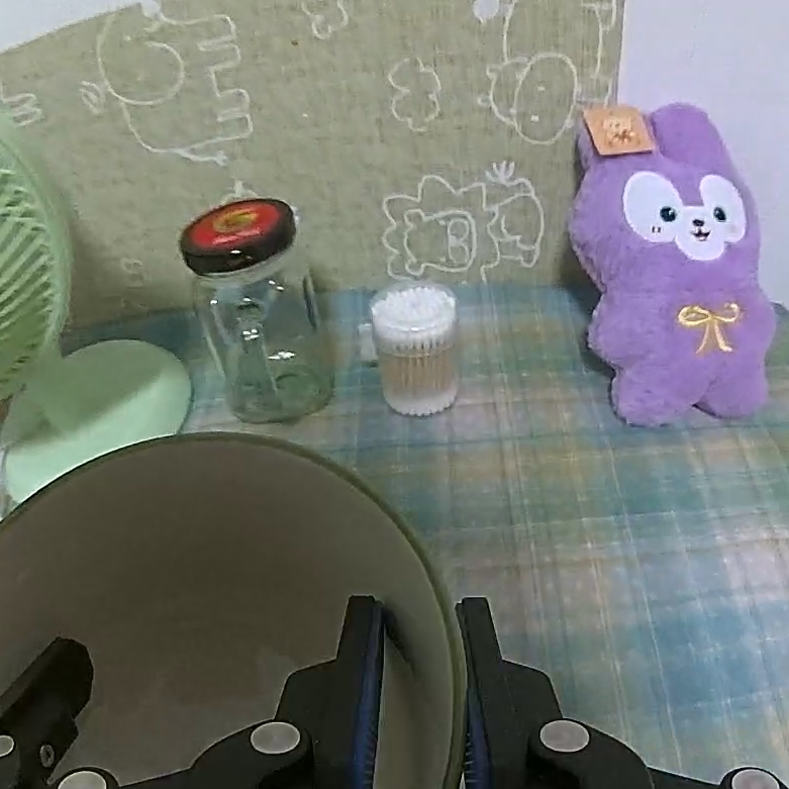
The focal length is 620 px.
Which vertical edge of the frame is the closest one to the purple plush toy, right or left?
right
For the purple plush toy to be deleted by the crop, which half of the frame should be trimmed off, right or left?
right
